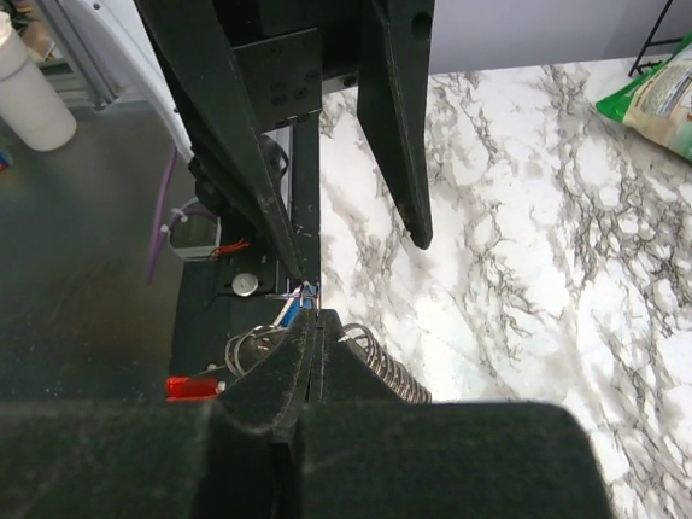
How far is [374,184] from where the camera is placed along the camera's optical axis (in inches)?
23.94

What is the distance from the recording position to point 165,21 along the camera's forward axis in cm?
13.3

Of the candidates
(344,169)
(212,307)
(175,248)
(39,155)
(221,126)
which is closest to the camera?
(221,126)

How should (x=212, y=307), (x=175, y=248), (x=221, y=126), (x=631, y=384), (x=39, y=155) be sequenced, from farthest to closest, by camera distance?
(x=39, y=155) > (x=175, y=248) > (x=212, y=307) > (x=631, y=384) > (x=221, y=126)

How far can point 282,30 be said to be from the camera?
170 millimetres

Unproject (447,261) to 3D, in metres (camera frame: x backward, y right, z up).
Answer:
(-0.543, 0.116, -0.002)

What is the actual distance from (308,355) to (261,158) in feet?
0.271

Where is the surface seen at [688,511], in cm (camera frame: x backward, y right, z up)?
(-40.2, 29.0, -21.3)

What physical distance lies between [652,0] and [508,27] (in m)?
0.196

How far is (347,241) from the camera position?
0.566 m

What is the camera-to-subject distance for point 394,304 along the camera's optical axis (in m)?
0.520

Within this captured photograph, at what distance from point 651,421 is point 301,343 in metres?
0.461

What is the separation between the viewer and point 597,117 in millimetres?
640

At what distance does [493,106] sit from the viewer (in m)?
0.664

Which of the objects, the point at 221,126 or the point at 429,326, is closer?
the point at 221,126

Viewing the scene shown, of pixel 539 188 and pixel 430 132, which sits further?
pixel 430 132

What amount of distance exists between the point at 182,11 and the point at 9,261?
596mm

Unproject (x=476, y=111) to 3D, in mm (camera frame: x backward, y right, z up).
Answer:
(-661, 182, 206)

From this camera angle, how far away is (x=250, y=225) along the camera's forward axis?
1.827ft

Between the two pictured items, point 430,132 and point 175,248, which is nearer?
point 175,248

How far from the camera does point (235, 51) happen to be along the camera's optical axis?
6.64 inches

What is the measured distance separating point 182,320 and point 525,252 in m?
0.394

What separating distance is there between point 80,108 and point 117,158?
14.5 centimetres
